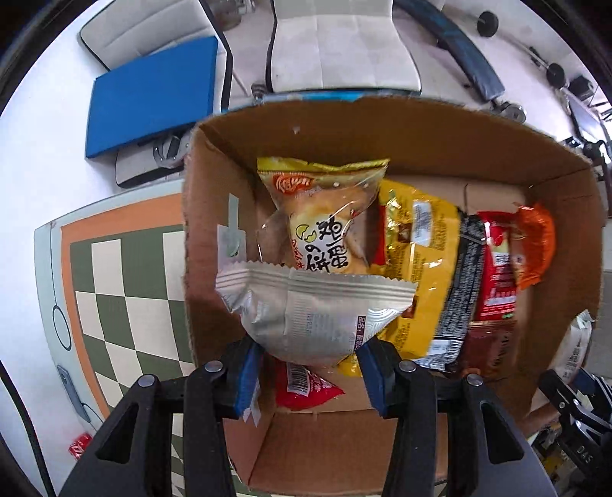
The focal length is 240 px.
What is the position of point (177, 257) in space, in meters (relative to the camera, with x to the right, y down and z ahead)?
(-0.137, -0.002, 0.219)

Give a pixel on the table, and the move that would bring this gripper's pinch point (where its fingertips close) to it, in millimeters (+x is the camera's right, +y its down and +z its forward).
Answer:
(126,290), offset (-227, 3, 99)

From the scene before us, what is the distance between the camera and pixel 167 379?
0.233 meters

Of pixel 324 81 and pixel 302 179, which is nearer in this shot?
pixel 302 179

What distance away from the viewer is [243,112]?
93mm

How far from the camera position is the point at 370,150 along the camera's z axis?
0.458 ft

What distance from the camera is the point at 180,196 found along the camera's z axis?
0.703 ft

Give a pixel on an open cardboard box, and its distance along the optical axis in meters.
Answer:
(439, 129), 0.106 meters

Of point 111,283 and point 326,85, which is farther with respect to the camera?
point 326,85

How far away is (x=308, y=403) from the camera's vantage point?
173 millimetres

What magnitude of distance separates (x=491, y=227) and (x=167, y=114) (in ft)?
2.250

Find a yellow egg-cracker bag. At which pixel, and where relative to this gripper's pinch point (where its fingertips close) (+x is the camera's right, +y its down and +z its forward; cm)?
(325, 214), offset (1.2, -6.4, 1.6)

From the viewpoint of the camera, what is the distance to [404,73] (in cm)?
45.5

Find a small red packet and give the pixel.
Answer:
(80, 447)

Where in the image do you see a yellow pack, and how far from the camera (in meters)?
(421, 244), 0.158 meters

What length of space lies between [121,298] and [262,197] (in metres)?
0.230

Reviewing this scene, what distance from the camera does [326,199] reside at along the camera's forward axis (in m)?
0.145

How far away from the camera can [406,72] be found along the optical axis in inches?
17.86

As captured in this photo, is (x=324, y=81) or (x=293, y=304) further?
(x=324, y=81)

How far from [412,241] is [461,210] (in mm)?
84

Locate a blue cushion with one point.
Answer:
(152, 95)

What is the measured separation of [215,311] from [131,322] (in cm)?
20.9

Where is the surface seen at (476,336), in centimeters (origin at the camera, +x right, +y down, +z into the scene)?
(16.5, 7.5, 17.7)
